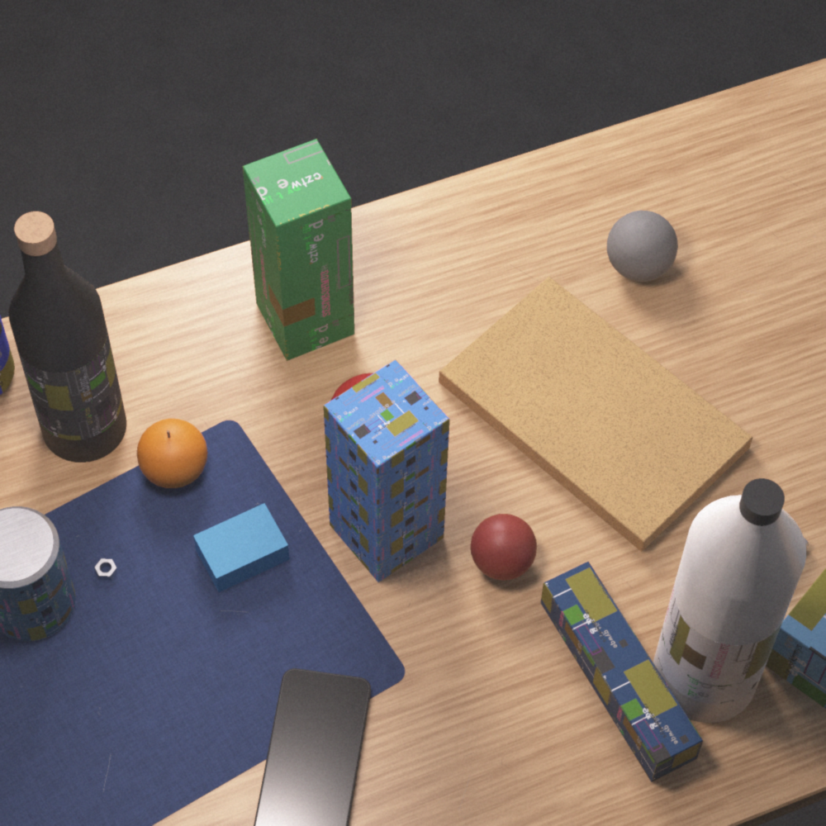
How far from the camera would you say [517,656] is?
5.617 ft

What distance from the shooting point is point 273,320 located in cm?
184.4

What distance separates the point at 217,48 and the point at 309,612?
5.467ft

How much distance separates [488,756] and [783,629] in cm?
26.1

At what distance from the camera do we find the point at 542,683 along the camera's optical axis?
1.700 meters

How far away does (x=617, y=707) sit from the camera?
5.432ft

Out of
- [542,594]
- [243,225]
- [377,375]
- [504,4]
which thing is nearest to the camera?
[377,375]

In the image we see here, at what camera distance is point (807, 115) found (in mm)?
2014

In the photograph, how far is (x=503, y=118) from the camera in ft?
10.298

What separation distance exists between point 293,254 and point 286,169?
0.072 metres

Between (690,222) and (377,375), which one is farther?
(690,222)

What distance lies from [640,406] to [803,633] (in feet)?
0.906

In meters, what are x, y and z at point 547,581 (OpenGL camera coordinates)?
(0.112, -0.141, -1.704)

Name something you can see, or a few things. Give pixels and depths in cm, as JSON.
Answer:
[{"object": "box", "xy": [301, 248], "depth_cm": 172.3}, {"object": "bottle", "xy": [729, 600], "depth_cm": 148.9}]

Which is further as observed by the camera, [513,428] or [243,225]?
[243,225]

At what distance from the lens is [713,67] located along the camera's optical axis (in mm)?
3196

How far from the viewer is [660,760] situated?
1.623 meters

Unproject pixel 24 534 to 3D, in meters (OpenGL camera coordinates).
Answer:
(-0.314, -0.098, -1.642)
